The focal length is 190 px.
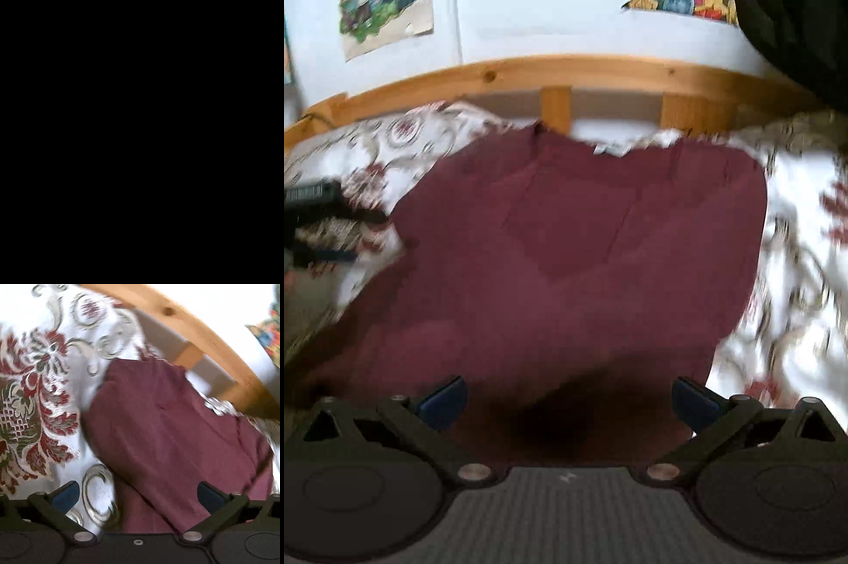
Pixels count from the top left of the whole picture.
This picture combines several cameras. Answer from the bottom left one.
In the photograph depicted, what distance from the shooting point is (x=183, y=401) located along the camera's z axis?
1.154 feet

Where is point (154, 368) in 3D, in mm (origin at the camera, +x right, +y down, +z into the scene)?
(26, -102, 328)

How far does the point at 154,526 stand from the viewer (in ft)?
0.634

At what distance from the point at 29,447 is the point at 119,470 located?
0.348 ft

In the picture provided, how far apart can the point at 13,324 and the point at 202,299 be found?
40.0 cm

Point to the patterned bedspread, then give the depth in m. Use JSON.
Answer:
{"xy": [12, 396], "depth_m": 0.139}

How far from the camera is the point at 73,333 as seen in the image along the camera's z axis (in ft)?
0.721

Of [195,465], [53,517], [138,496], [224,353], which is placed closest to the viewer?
[53,517]

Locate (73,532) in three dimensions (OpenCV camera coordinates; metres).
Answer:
(-0.025, 0.040, 0.058)

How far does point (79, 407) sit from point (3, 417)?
101mm

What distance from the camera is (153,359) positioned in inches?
13.21

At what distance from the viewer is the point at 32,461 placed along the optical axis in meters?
0.153

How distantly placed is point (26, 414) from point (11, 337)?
0.271ft

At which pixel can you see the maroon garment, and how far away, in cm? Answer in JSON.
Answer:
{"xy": [174, 425], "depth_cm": 29.2}

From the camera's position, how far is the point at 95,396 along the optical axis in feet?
0.783

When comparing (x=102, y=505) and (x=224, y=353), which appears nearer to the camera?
(x=102, y=505)

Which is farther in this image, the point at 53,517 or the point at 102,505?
the point at 102,505

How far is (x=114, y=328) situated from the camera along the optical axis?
11.01 inches

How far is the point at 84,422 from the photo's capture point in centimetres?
21.5
